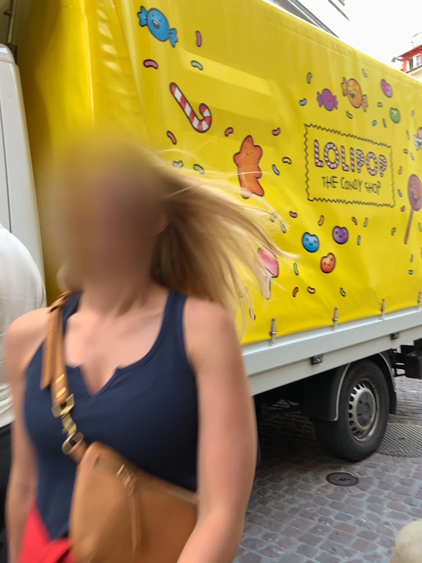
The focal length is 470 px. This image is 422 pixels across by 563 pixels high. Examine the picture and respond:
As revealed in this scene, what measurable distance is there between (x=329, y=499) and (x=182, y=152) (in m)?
2.04

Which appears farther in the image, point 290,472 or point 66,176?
point 290,472

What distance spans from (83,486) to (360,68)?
3.21 meters

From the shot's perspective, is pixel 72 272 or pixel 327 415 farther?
pixel 327 415

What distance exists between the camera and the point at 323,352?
2832mm

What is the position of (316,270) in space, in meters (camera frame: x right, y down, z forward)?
(0.61, -0.05, 2.74)

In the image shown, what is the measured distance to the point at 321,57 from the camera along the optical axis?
110 inches

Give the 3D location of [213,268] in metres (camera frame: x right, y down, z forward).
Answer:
(0.00, -0.02, 0.79)

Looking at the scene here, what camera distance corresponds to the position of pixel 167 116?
202cm

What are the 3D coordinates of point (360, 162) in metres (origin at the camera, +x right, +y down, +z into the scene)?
(0.98, -0.77, 3.09)

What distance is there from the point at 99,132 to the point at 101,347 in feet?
4.20

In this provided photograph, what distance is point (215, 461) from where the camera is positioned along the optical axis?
0.69 m

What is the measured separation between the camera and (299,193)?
2654mm

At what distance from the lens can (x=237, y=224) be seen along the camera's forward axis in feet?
2.53

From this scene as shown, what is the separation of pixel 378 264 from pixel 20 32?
8.23ft

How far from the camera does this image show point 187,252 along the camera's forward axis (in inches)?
31.3

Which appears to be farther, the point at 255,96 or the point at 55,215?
the point at 255,96

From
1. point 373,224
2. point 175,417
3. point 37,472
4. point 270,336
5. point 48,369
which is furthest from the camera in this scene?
point 373,224

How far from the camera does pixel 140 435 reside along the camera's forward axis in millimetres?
667

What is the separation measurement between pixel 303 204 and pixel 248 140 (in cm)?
52

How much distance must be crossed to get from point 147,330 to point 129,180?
0.24 metres

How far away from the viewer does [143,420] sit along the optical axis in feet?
2.19

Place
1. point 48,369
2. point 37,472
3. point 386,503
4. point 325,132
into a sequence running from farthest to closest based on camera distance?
1. point 325,132
2. point 386,503
3. point 37,472
4. point 48,369
